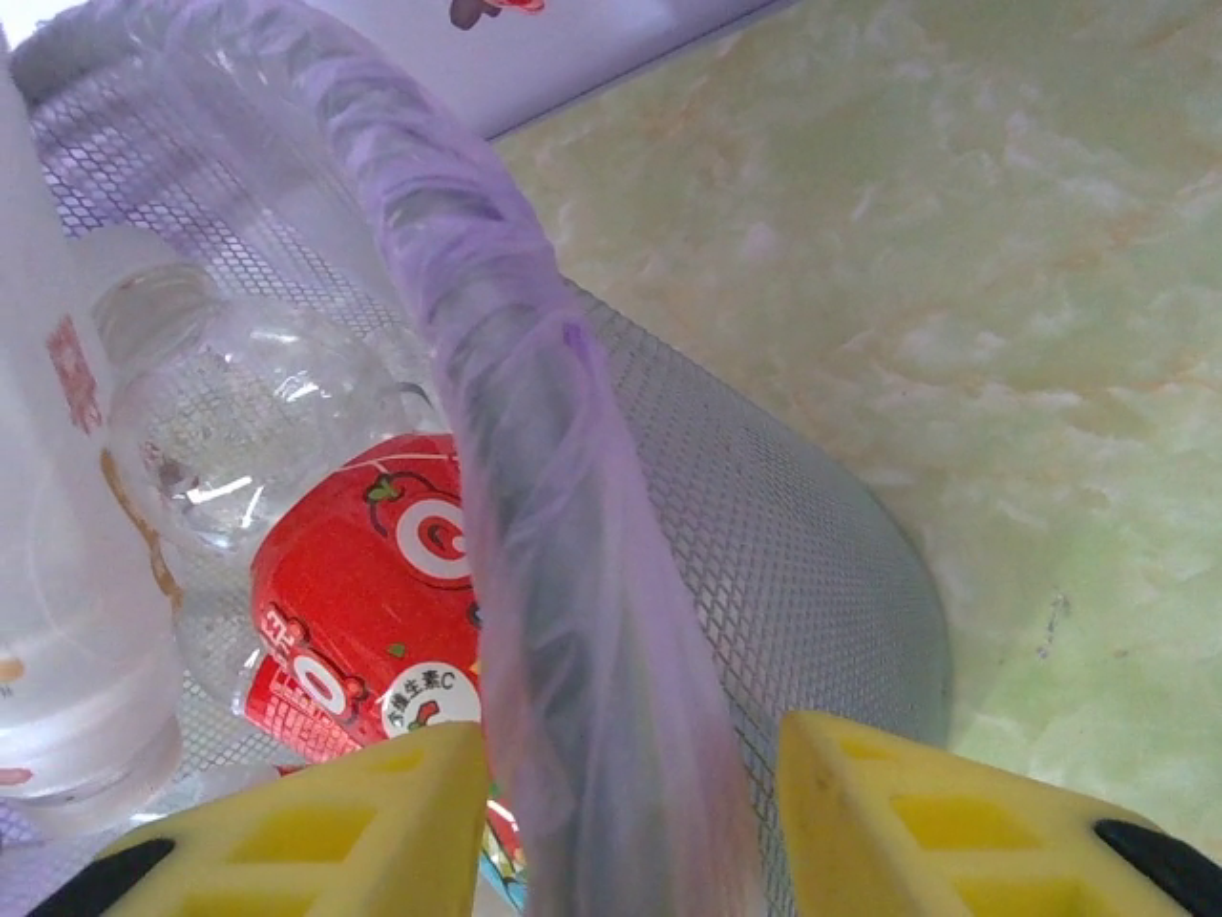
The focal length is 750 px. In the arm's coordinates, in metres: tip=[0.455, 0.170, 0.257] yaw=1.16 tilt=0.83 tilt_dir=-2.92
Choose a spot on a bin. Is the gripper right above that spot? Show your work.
Bin: pixel (516, 383)
Going straight down, the gripper lands at: (964, 652)
Error right in the picture: about -0.001 m
Error up in the picture: about 0.043 m
Picture right, in the arm's axes = (cos(yaw), sin(yaw)) = (cos(1.16), sin(1.16)) = (0.399, 0.917)
Picture up, in the arm's axes = (-sin(yaw), cos(yaw)) = (-0.917, 0.399)
Move = error right * picture right + error up * picture up = -0.001 * (0.399, 0.917) + 0.043 * (-0.917, 0.399) = (-0.040, 0.016) m
Target = tip + move = (0.455, 0.170) + (-0.040, 0.016) = (0.415, 0.186) m
Distance to move = sqrt((-0.040)^2 + 0.016^2) = 0.043 m
Lined up (within 0.02 m)? 0.043 >= 0.02, so no
